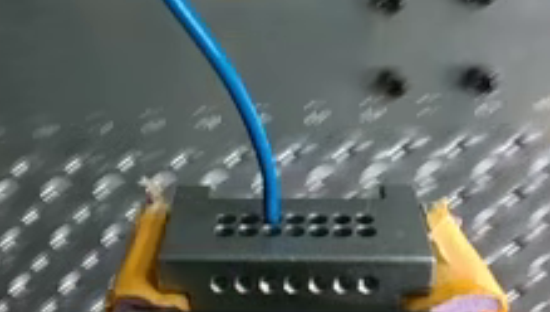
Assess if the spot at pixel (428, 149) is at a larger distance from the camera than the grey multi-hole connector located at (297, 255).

yes

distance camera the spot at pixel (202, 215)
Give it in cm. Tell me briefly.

Roughly 12 cm from the viewpoint.

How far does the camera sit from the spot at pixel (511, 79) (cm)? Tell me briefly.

Looks like 26 cm.

